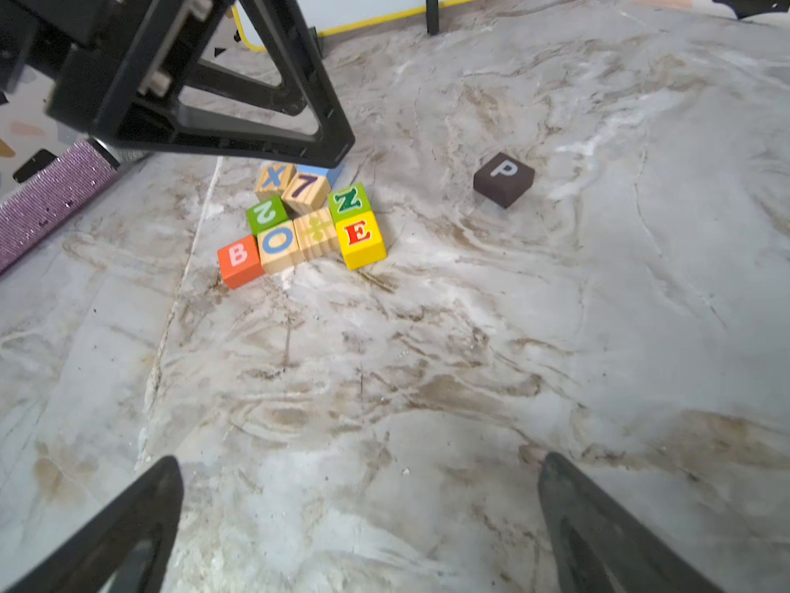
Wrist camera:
How far is the block at (504, 180) from my fingertips? Roughly is fine. -> About 213mm
How far forward is the cube at (360, 236), measured from the fingertips along where the gripper points? Roughly is fine. -> About 167mm
How far left/right must the TCP travel to sit in line with the cube at (360, 236)? Roughly is fine. -> Left 3mm
